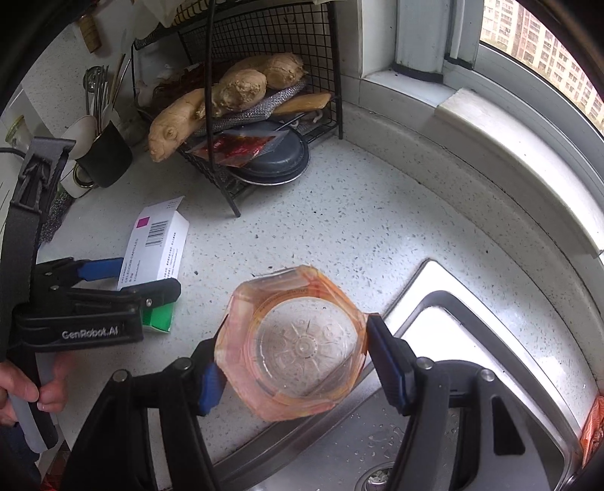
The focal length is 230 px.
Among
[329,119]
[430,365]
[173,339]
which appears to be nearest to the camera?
[430,365]

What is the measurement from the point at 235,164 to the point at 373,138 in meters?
0.144

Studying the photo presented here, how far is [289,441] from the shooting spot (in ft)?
0.382

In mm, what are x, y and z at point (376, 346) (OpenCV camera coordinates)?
(31, 37, 88)

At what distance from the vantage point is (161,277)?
0.155 metres

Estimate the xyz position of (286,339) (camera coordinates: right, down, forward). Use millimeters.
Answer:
(-7, 33, 90)

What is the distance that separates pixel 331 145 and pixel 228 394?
249 mm

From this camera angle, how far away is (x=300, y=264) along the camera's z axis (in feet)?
0.569

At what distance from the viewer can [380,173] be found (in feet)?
0.677

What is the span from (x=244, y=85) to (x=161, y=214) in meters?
0.137

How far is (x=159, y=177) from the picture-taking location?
0.817ft

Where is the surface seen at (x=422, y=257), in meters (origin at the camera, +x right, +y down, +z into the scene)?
(0.096, -0.001, 0.166)

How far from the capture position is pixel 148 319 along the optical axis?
0.448 feet

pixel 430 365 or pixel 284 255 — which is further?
pixel 284 255

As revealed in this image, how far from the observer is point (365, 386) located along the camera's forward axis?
131 mm

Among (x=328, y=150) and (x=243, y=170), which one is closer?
(x=243, y=170)

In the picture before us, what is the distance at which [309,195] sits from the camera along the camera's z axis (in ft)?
0.662

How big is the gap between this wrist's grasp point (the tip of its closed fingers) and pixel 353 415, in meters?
0.083

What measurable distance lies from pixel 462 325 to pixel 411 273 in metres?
0.062

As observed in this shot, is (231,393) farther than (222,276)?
No

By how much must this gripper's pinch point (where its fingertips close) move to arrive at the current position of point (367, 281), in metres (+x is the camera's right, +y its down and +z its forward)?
(0.047, -0.019, 0.035)

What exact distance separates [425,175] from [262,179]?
152mm

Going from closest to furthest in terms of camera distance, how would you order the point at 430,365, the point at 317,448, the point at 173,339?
the point at 430,365, the point at 317,448, the point at 173,339

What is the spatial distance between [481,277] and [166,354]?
10.92 inches

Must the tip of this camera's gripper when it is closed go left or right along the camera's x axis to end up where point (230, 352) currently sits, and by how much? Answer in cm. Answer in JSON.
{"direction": "left", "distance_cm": 3.0}

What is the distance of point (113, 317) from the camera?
101 mm

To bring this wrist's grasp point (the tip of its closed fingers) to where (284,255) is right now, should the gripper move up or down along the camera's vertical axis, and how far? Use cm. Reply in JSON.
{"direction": "up", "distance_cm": 3.9}
